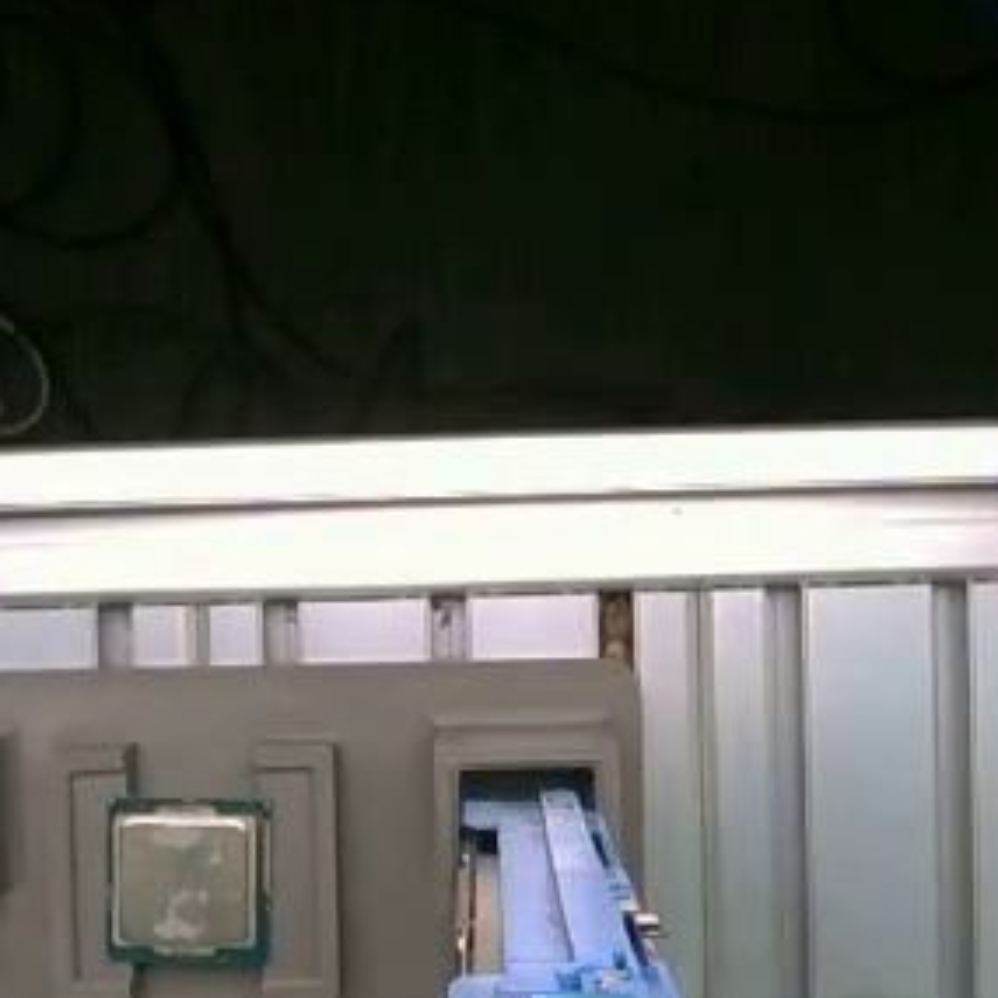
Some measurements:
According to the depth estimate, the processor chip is 0.310 m from the camera.
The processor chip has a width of 0.034 m.
